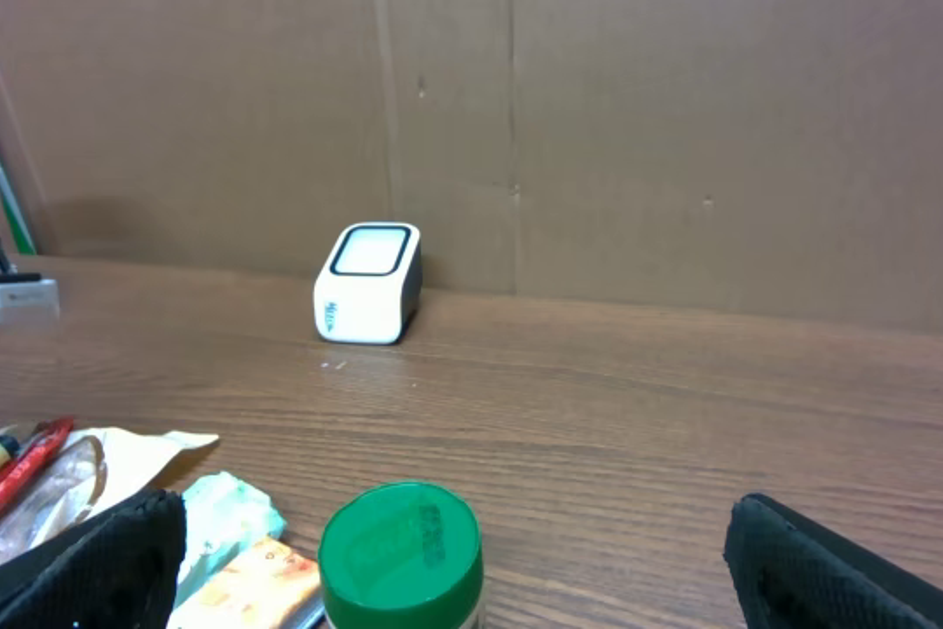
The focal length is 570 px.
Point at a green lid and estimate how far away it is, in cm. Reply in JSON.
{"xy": [400, 558], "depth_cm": 22.1}
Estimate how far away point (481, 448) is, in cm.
40.6
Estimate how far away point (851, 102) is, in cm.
47.9
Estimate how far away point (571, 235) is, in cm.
61.2
